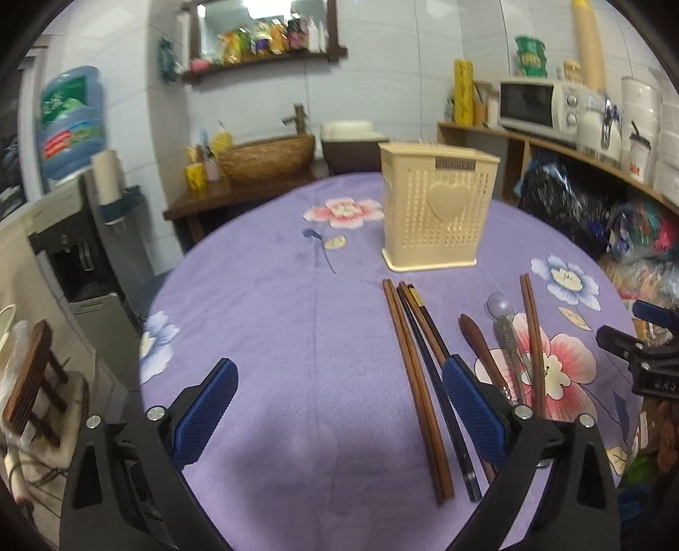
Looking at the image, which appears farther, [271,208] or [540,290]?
[271,208]

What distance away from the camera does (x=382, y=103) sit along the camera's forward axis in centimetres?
106.7

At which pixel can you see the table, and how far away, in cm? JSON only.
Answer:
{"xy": [271, 322], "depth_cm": 26.9}

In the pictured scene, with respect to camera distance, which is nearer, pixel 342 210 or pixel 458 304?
pixel 458 304

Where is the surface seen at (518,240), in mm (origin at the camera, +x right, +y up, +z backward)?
(326, 82, -393)

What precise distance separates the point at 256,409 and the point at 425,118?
1473 millimetres

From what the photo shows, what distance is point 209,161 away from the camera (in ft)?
3.08

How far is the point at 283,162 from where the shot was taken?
789 mm

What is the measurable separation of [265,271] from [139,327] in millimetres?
753

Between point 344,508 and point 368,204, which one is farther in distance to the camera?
point 368,204

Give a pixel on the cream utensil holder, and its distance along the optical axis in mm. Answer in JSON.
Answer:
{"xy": [437, 215], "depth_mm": 287}

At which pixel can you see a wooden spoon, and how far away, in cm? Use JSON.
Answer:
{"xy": [477, 339], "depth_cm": 21.9}

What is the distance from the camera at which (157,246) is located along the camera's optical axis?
2.793 ft

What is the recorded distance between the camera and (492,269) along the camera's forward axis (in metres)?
0.33

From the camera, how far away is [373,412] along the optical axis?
183mm

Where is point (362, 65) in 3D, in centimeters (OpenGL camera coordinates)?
(10.5, 107.0, -93.0)

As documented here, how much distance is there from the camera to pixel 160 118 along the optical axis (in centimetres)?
65.3

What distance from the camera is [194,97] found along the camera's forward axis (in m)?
0.85

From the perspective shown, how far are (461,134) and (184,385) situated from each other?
1.60 metres

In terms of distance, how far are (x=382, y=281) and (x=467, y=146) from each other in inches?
54.33
